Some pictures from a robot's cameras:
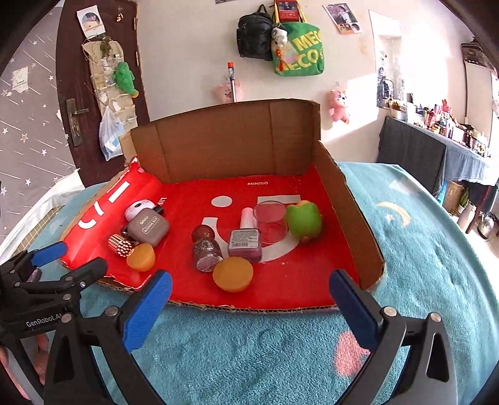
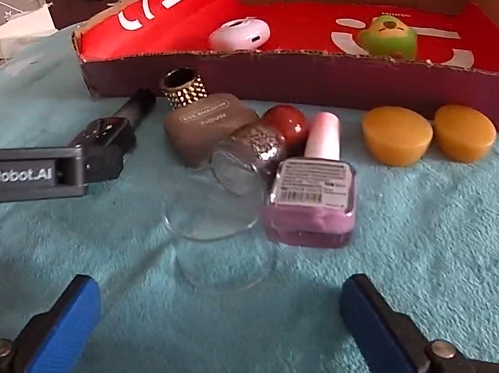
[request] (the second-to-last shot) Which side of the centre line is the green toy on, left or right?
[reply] left
